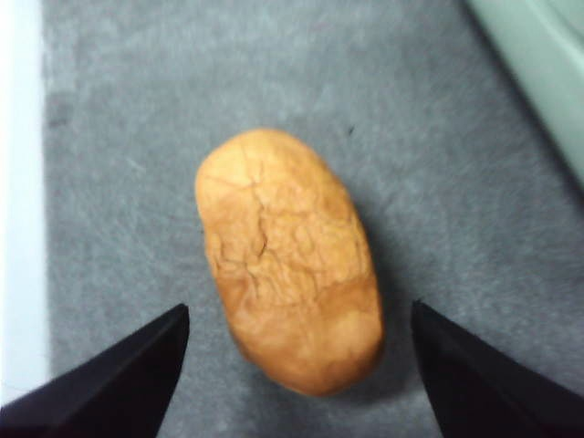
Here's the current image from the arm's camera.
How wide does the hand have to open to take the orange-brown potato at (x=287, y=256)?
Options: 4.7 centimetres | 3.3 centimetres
4.7 centimetres
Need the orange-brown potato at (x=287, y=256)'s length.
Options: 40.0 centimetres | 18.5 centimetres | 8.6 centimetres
8.6 centimetres
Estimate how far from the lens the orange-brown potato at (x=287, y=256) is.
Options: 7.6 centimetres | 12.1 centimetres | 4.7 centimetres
12.1 centimetres
